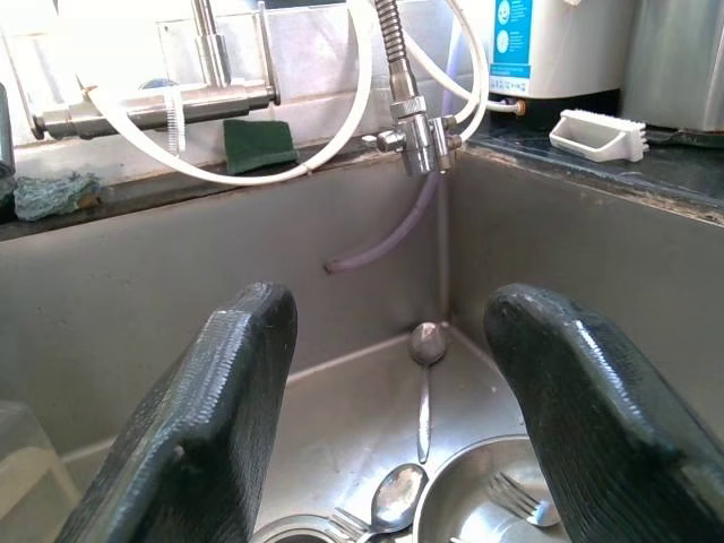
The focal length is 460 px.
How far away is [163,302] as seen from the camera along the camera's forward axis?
39.4cm

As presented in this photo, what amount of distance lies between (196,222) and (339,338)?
195mm

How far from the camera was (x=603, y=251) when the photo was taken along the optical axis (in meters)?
0.306

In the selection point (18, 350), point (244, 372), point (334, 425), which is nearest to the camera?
point (244, 372)

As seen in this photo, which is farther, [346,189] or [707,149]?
[346,189]

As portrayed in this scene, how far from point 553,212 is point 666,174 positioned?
75mm

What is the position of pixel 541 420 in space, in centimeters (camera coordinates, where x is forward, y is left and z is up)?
(8.3, -3.3, -2.9)

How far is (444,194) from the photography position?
461 millimetres

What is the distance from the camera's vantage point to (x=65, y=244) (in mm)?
347

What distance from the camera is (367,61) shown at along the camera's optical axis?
1.390 feet

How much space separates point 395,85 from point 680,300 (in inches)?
8.67

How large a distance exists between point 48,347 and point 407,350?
1.112ft

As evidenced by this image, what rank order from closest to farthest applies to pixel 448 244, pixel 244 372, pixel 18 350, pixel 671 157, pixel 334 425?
pixel 244 372, pixel 671 157, pixel 18 350, pixel 334 425, pixel 448 244

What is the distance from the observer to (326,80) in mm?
444

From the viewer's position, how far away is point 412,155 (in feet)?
1.025

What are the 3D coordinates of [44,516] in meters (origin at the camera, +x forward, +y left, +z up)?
(0.331, 0.232, -0.188)

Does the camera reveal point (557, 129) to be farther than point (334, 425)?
No

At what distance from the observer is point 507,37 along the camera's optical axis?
423 mm

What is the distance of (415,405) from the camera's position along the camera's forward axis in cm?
44.3

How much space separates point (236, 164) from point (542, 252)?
0.876 feet

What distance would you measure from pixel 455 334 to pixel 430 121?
274 millimetres

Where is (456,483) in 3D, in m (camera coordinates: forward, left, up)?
(0.338, -0.072, -0.167)
